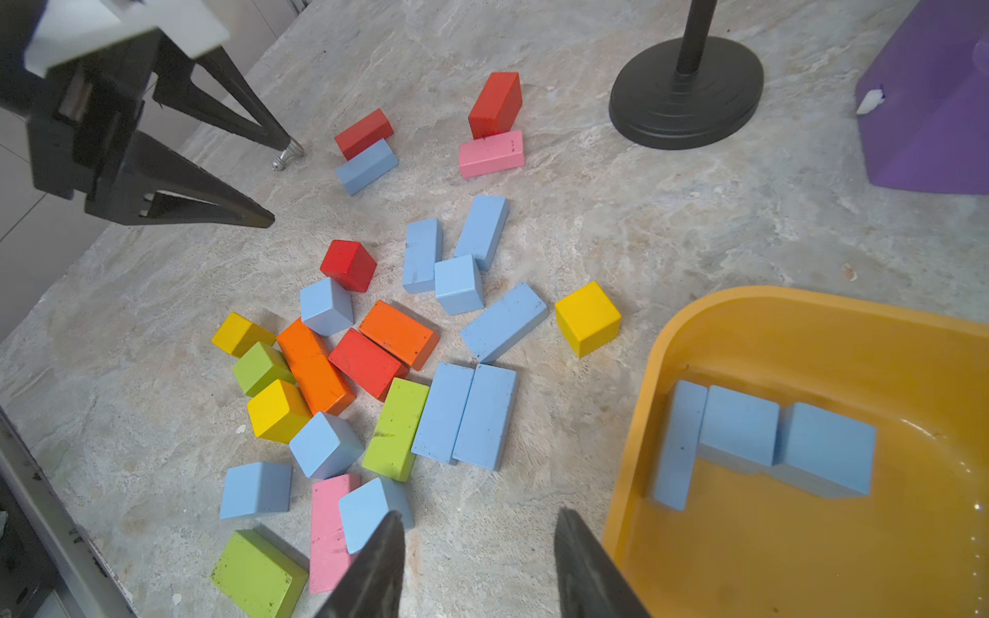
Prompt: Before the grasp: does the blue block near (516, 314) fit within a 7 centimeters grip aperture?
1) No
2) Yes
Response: 2

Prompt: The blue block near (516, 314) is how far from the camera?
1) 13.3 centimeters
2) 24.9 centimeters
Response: 2

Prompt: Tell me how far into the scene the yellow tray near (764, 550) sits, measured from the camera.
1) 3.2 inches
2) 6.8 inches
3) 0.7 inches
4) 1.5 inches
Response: 2

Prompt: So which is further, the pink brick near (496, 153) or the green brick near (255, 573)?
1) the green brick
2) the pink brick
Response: 2

